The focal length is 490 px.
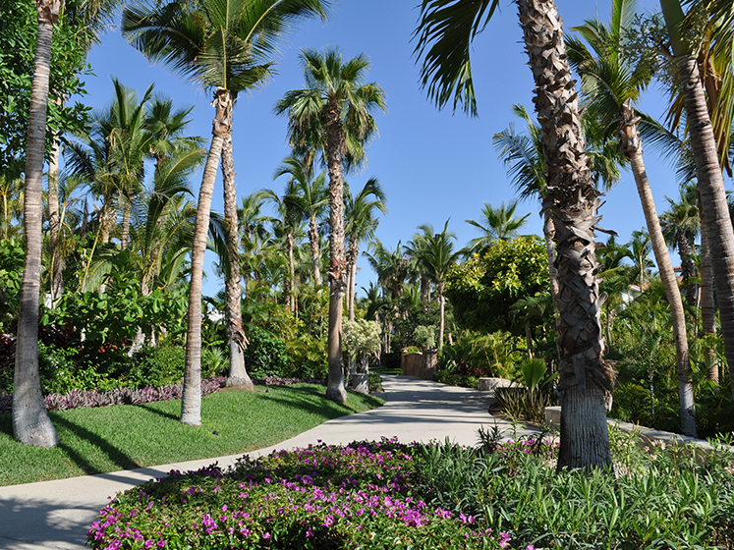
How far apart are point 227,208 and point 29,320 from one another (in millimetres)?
7000

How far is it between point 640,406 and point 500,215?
16532mm

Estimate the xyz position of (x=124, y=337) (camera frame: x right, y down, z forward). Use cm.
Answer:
(-541, 139, 1100)

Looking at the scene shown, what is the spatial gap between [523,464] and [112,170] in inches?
516

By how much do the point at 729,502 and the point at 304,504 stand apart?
3.12 meters

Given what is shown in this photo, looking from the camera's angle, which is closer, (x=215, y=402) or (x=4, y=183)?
(x=215, y=402)

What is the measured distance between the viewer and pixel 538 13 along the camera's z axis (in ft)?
15.0

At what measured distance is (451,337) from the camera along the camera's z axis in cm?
3864

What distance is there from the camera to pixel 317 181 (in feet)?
83.3

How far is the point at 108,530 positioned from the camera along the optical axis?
126 inches

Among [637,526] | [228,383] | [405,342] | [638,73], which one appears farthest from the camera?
[405,342]

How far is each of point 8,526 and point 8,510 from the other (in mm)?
571

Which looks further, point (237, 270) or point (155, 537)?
point (237, 270)

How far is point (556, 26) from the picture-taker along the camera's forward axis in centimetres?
456

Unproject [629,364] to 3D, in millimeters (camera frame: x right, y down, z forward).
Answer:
(5249, 1800, 9944)

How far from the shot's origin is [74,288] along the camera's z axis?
614 inches

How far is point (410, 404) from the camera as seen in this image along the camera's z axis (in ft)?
52.0

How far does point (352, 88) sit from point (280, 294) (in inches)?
917

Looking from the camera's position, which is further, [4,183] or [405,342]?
[405,342]

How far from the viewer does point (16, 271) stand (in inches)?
393

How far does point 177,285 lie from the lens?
1728 cm

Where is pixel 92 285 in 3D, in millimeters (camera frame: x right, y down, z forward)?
(-6959, 263, 12513)

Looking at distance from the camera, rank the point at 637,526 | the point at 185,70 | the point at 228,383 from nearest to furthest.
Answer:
1. the point at 637,526
2. the point at 185,70
3. the point at 228,383
